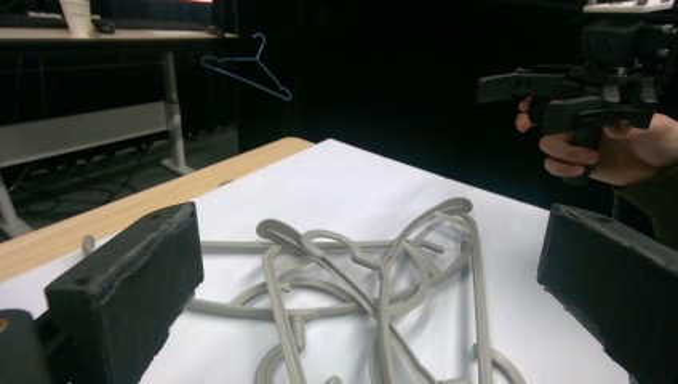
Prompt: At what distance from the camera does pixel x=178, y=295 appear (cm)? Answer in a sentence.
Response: In camera coordinates, pixel x=178, y=295 has a depth of 7.8 cm.

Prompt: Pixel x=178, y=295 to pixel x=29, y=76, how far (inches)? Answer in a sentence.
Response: Taking depth into account, pixel x=178, y=295 and pixel x=29, y=76 are 81.1 in apart.

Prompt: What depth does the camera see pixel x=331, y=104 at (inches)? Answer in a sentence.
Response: The distance between the lens and pixel x=331, y=104 is 46.6 in.

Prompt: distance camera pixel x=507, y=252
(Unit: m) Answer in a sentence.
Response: The camera sees pixel x=507, y=252 at a depth of 0.443 m.

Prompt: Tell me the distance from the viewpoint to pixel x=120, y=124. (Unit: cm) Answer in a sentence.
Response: Seen from the camera, pixel x=120, y=124 lies at a depth of 181.5 cm.

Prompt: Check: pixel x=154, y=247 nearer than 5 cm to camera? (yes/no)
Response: no

